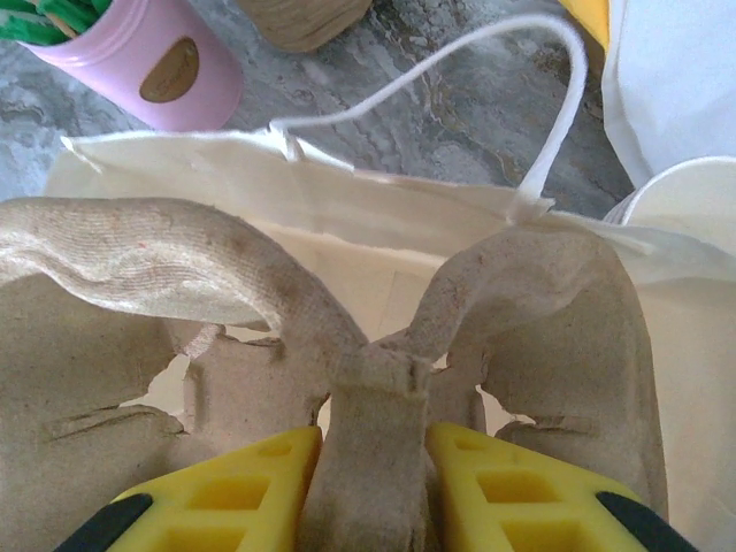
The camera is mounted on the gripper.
What depth does the camera see the spot at pixel x=236, y=257 at?
68 mm
What depth does the camera see the spot at pixel x=566, y=283 at?
99 mm
What's the z-distance of the spot at pixel x=235, y=395 from the camera?
114 mm
which one closer to camera, the spot at pixel x=101, y=208 or the spot at pixel x=297, y=399?
The spot at pixel x=101, y=208
